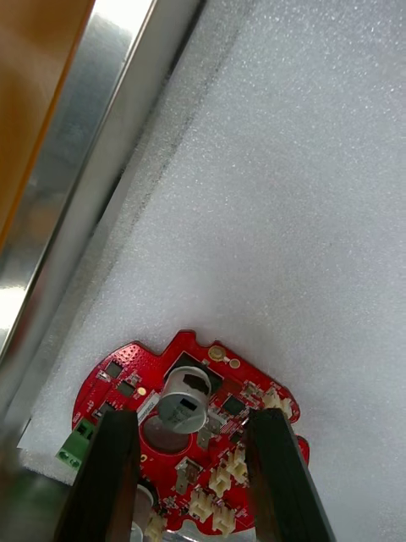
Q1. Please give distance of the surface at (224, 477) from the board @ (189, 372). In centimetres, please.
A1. 4.3 centimetres.

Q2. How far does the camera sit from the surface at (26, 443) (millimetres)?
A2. 141 millimetres.

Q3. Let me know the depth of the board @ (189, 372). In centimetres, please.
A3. 11.1 centimetres.

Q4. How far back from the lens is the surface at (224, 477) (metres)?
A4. 0.119 metres.

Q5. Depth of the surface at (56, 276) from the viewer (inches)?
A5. 3.6 inches.

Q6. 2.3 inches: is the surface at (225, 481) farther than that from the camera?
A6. Yes.

